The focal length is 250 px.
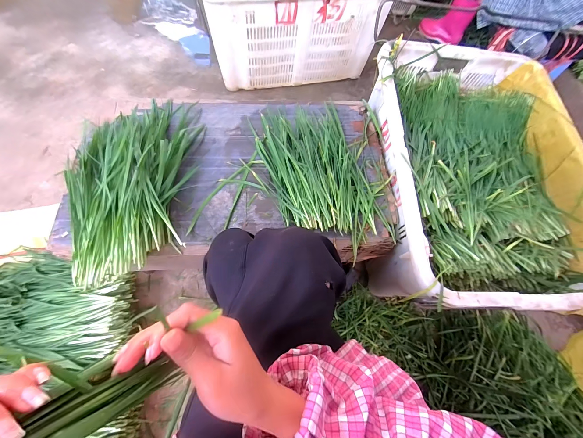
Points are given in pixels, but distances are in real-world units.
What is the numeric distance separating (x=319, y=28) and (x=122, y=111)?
693mm

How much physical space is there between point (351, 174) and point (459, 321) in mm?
549

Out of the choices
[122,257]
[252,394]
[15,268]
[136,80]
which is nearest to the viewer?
[252,394]

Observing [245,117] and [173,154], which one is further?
[245,117]

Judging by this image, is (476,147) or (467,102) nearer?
(476,147)

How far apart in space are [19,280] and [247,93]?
965 millimetres

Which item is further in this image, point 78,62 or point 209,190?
point 78,62

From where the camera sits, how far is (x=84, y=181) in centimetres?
52.0

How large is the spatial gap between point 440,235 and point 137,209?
0.602 meters

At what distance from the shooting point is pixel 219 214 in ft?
1.763

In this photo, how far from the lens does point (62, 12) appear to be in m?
1.218

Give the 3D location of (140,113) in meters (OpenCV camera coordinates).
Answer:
(-0.380, -0.265, 0.635)

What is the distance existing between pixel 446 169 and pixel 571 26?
94.1 centimetres

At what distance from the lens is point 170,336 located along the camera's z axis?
163 millimetres

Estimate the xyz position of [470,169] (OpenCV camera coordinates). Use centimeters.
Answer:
(43.6, -12.0, 61.4)

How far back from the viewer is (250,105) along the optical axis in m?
0.669

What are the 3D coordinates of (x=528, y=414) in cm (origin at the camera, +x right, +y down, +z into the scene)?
(54.7, 45.0, 58.2)

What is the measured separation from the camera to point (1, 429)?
0.352 feet

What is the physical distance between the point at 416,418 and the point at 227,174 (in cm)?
51.8

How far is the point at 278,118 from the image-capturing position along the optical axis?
65.2 cm

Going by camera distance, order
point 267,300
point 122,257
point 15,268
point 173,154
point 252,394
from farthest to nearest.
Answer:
point 15,268 > point 173,154 > point 122,257 > point 267,300 > point 252,394

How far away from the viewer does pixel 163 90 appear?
1055 mm

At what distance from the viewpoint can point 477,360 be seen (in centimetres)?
66.0
